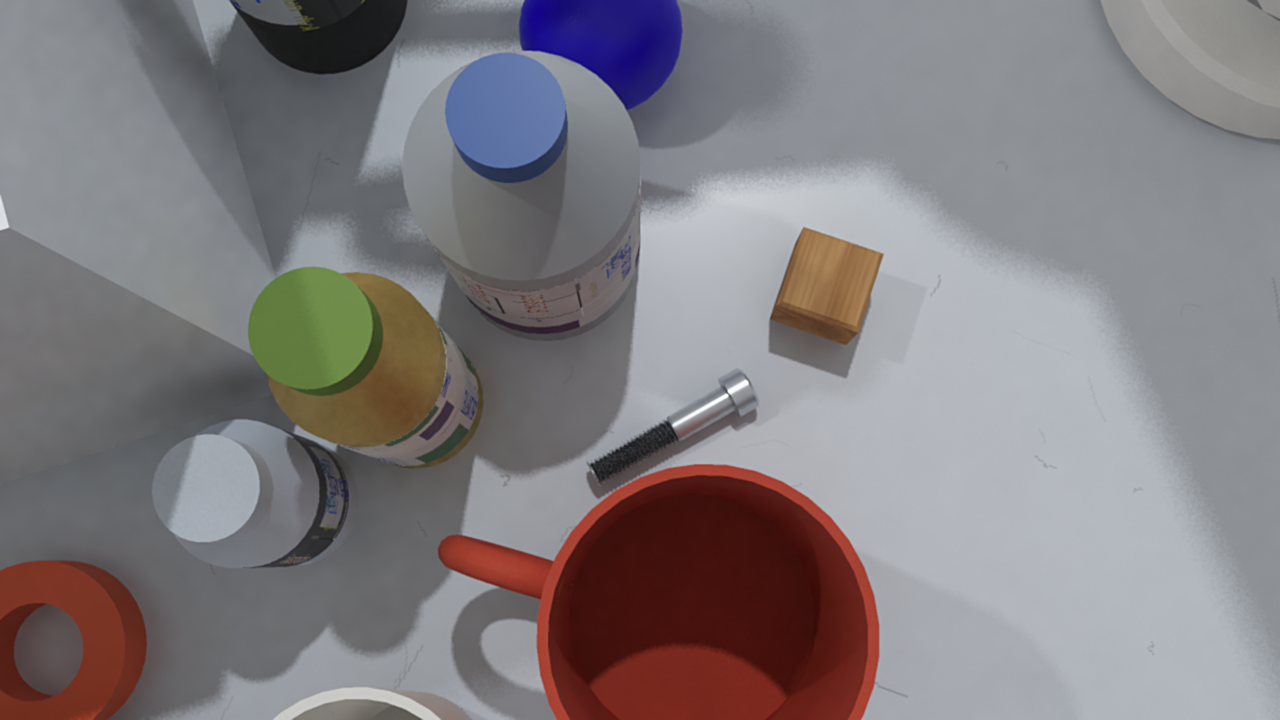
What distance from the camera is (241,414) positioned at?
45.8cm

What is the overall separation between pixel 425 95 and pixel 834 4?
0.155 meters

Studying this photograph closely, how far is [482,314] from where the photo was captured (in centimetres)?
45.4

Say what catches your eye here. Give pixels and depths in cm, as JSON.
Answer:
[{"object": "block", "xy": [826, 286], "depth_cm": 43.5}, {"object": "bottle", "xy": [255, 496], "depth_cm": 36.0}]

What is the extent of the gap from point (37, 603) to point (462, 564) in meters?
0.174

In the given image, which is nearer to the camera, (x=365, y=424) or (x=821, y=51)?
(x=365, y=424)

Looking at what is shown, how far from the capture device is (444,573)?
1.475 ft

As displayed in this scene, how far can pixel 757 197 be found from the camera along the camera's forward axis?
18.50 inches

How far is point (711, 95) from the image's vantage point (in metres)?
0.476

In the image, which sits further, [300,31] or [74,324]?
[300,31]

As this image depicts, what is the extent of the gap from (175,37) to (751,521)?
0.254 metres

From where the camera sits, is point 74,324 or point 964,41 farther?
point 964,41

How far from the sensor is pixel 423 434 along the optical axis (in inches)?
15.11

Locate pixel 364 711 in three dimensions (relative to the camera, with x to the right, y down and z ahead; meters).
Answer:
(-0.089, 0.113, 0.417)

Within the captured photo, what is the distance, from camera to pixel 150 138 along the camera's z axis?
360 millimetres

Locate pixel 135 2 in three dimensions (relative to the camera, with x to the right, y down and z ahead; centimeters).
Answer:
(-15.4, -10.9, 39.4)

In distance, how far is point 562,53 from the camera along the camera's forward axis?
42.7cm

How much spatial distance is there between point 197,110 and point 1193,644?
384mm
